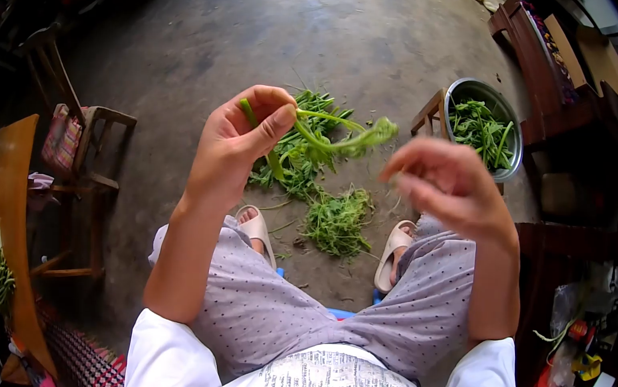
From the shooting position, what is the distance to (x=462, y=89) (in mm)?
488

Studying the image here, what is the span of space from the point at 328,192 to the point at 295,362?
60.1 centimetres

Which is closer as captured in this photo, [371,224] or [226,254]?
[226,254]

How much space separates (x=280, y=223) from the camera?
0.820m

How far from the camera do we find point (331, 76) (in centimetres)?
84.4

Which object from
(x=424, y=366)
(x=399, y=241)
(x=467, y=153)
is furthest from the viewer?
(x=399, y=241)

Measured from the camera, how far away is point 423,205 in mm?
177

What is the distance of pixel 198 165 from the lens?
18.7 centimetres

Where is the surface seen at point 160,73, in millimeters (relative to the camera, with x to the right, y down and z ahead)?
(-659, -554, 873)

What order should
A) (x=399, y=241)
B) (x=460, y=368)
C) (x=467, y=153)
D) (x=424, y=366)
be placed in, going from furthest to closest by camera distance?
(x=399, y=241)
(x=424, y=366)
(x=460, y=368)
(x=467, y=153)

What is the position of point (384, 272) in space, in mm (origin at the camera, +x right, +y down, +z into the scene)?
(243, 247, 734)

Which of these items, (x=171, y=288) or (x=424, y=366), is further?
(x=424, y=366)

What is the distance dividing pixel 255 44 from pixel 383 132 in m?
0.938

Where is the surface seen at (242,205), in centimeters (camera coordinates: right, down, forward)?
(-22.3, 3.9, 81.5)

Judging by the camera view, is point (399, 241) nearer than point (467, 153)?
No

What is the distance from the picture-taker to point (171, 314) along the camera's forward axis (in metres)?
0.255

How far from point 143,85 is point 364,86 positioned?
3.223 feet

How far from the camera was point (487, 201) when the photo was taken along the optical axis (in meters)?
0.157

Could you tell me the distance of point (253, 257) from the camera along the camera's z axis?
18.39 inches

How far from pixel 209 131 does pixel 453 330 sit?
42.7 cm

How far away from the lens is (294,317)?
17.69 inches

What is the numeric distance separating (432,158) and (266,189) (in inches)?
27.23

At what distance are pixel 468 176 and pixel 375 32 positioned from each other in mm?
963
